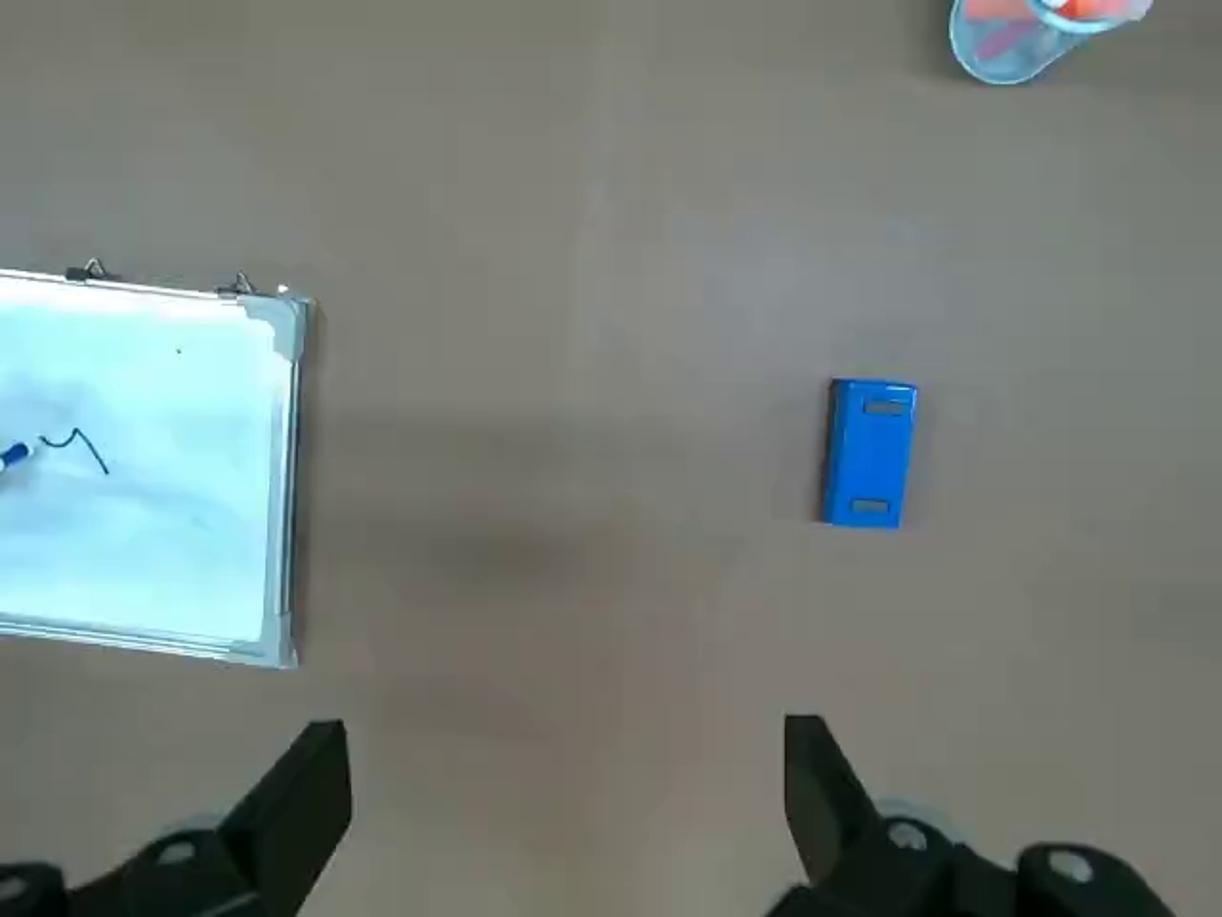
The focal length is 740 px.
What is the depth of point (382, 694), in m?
0.612
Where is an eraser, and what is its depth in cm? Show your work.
Pixel: (873, 453)
Opposite edges: (862, 528), (874, 378)
Size in the image = sqrt((874 - 862)^2 + (528 - 378)^2) = 150 px
True size: about 11.1 cm
Distance = focal length * true size / size in the image = 740 * 11.1 / 150 = 54.8 cm
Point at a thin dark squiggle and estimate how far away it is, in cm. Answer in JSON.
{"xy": [77, 432], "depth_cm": 58.1}
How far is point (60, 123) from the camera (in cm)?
56.0
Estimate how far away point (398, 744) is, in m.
0.617
